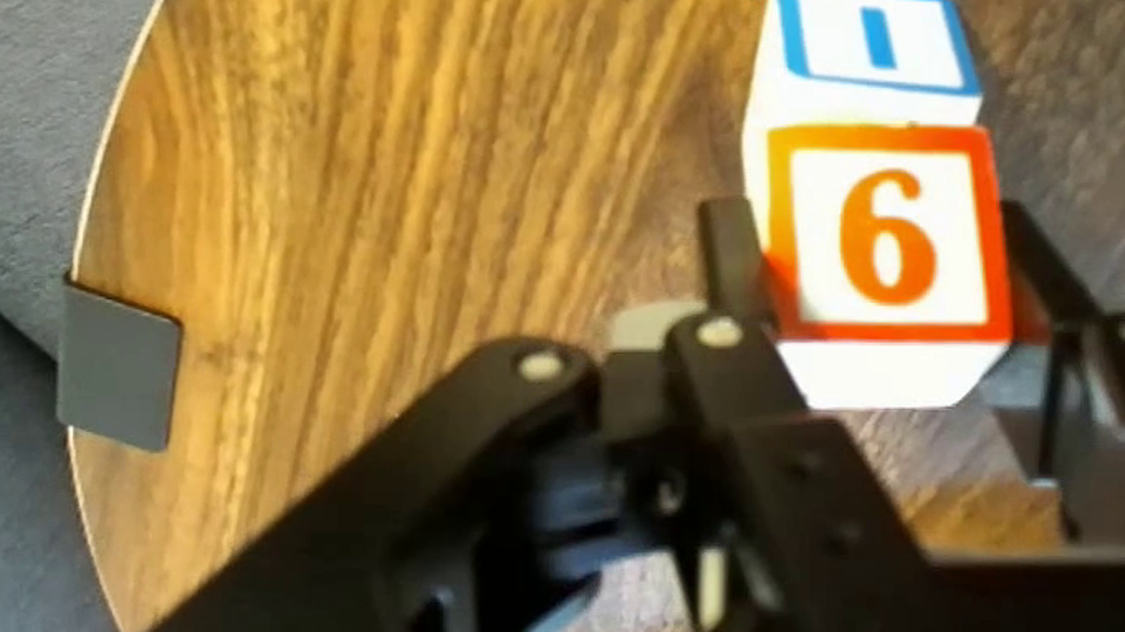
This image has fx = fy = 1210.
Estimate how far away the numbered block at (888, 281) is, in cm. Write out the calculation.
True size ~ 3.7 cm
Edge pixels: (888, 126), (888, 406)
Size in the image = 406 - 126 = 280 px
Distance from the camera = focal length * true size / size in the image = 1210 * 3.7 / 280 = 16.0 cm
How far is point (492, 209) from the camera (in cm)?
23.8
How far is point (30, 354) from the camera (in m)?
1.301
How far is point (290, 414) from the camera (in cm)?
28.6
